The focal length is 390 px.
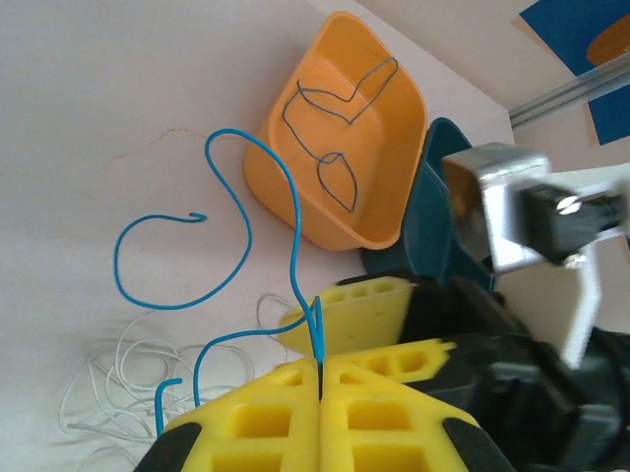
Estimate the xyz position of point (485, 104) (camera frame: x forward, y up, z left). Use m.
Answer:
(0.747, 0.254, -0.331)

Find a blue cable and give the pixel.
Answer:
[317,339]

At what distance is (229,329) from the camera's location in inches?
11.90

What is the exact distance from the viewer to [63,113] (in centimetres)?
26.5

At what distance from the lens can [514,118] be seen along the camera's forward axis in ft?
2.768

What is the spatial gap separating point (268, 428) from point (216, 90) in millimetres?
336

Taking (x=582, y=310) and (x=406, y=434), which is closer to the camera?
(x=406, y=434)

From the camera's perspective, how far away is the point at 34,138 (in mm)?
250

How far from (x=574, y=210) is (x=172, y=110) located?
29.7 centimetres

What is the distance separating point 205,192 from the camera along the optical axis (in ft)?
1.044

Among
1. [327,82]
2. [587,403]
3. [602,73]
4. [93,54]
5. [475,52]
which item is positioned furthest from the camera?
[602,73]

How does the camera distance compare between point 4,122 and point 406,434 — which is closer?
point 406,434

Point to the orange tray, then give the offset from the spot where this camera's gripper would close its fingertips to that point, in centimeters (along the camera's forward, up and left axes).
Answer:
[384,187], offset (33.0, 8.7, -7.4)

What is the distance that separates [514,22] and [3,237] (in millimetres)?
718

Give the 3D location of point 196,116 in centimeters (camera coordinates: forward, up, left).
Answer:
(33.1, 10.2, 10.2)

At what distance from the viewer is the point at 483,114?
72.8 centimetres

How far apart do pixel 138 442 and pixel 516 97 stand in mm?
873

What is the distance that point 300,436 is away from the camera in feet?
0.195

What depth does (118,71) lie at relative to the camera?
0.297 meters
